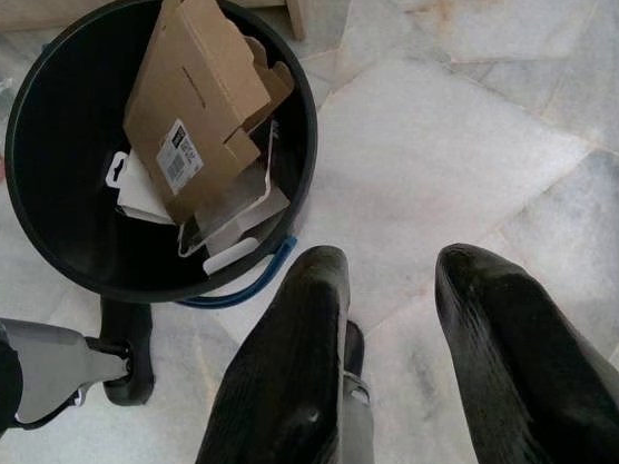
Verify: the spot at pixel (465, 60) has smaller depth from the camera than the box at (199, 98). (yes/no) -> no
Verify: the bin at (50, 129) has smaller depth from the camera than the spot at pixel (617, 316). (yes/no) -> yes
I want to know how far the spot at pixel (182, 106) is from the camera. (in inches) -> 15.9 in
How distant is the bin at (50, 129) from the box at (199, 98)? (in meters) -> 0.197 m
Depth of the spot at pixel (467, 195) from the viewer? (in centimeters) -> 64.2 cm
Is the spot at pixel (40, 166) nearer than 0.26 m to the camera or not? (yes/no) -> no
